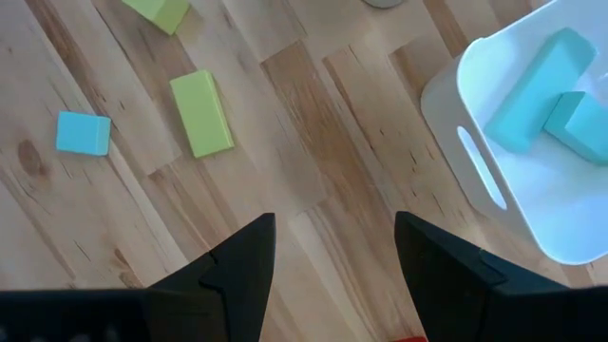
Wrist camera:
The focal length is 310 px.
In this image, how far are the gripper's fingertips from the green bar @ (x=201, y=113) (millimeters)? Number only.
164
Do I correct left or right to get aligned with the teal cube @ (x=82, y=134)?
left
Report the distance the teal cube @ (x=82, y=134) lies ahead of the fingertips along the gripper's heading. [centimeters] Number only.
13.0
